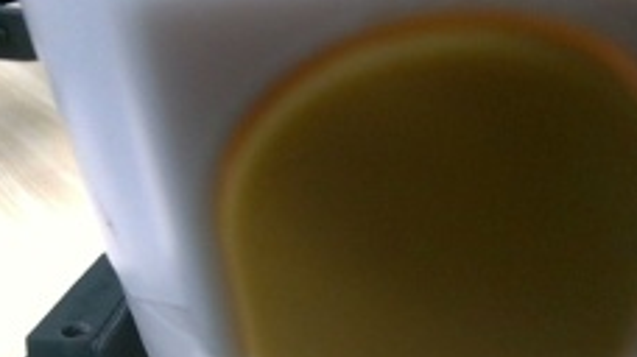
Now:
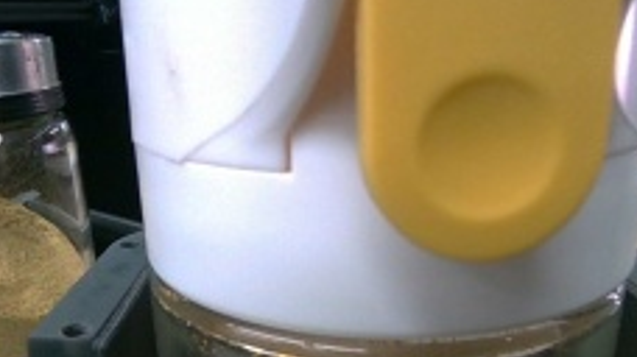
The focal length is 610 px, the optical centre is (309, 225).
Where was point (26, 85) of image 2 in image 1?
out of view
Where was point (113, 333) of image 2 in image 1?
on the gripper
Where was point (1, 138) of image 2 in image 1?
out of view
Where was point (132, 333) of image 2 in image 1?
on the gripper
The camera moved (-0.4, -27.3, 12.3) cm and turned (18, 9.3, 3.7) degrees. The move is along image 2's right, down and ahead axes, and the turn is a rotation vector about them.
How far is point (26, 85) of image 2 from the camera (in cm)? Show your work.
Same point in image 1: out of view, so can't triangulate
Depth by eye ≈ 15.0 cm
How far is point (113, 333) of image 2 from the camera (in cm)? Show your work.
Same point in image 1: it moves with the camera, so can't triangulate
Depth by eye ≈ 7.5 cm
